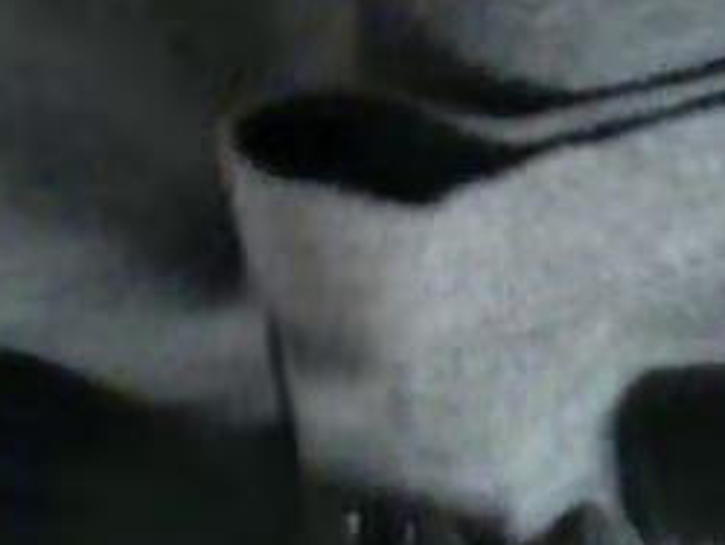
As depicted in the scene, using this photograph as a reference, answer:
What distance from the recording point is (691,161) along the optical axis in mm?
95

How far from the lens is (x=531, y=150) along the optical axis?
95 millimetres

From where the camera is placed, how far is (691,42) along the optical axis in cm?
8.7

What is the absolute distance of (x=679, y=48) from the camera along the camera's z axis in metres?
0.087
